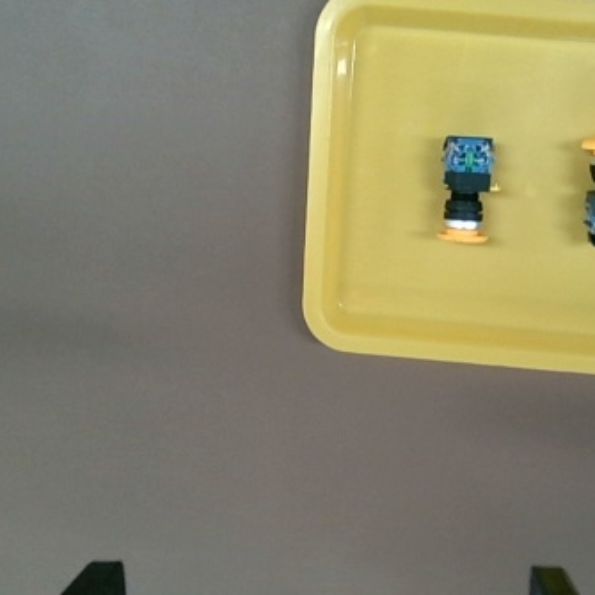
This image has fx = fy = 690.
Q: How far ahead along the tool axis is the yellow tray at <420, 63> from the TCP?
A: 14.3 inches
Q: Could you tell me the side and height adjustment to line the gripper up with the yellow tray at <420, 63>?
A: Right by 1.7 inches and up by 8.5 inches
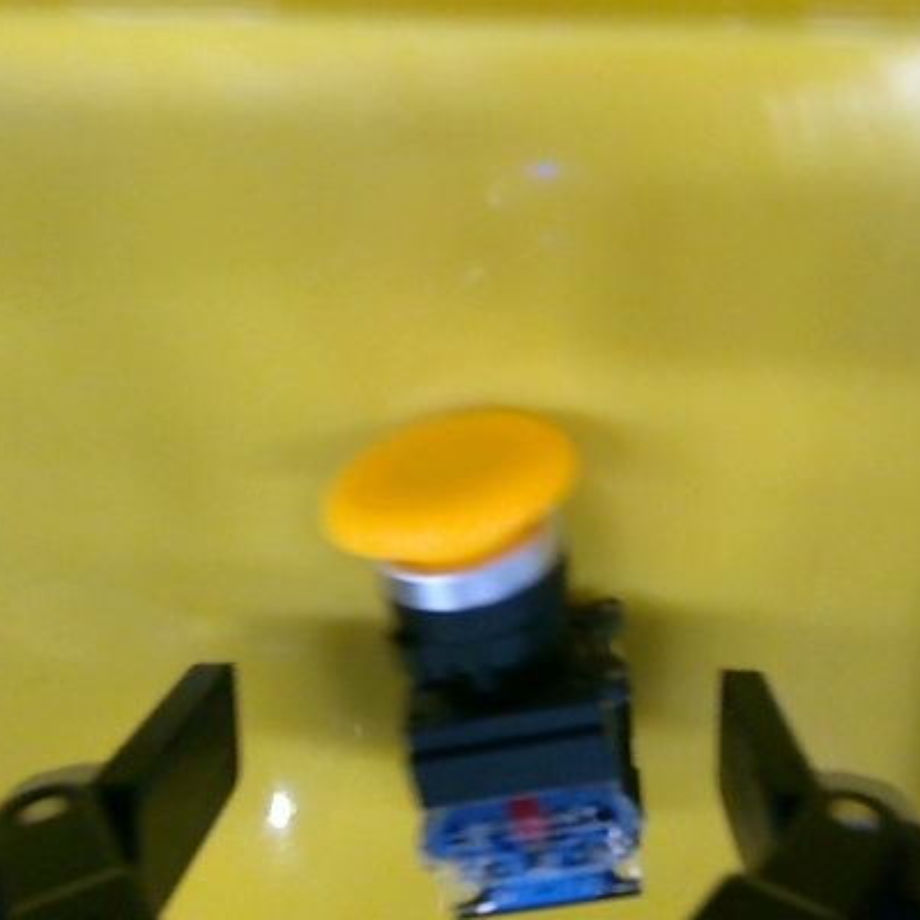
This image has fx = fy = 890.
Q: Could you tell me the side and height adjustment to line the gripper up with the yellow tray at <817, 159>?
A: Right by 2.1 inches and up by 3.8 inches
